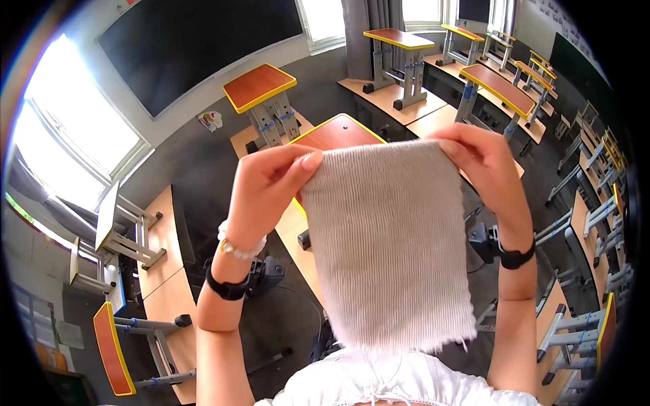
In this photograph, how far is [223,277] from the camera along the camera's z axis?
21.7 cm

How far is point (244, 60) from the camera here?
0.809m

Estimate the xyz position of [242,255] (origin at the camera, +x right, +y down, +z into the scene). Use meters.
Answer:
(-0.076, 0.038, 0.191)

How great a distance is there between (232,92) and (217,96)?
37.5cm

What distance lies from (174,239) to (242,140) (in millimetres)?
670

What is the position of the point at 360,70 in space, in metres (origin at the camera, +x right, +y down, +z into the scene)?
(0.270, -0.983, 1.141)

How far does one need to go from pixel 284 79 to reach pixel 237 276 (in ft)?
2.308

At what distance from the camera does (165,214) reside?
1024 mm

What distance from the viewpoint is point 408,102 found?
1007 millimetres

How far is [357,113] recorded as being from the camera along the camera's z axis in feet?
5.029

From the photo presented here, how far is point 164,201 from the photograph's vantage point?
107.3 cm

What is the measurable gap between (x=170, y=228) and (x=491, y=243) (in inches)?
53.09

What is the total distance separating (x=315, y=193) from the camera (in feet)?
0.560

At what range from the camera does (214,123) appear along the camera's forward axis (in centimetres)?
103.6

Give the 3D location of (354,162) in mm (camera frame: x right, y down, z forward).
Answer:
(26, -42, 158)

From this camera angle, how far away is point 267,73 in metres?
0.665
